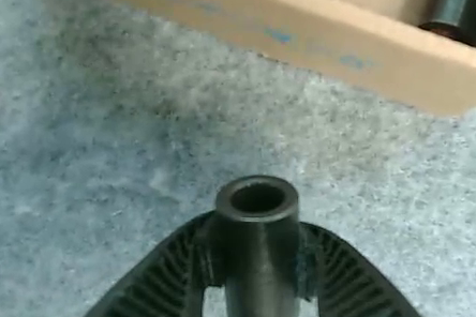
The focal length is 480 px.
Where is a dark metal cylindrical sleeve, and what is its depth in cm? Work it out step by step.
Pixel: (256, 221)
Endpoints: (221, 256), (297, 256)
Size in the image = 297 - 221 = 76 px
Real size ≈ 1.8 cm
Depth = focal length * real size / size in the image = 480 * 1.8 / 76 = 11.4 cm
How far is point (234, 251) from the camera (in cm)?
11.0
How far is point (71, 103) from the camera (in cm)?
16.4
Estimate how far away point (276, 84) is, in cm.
16.5
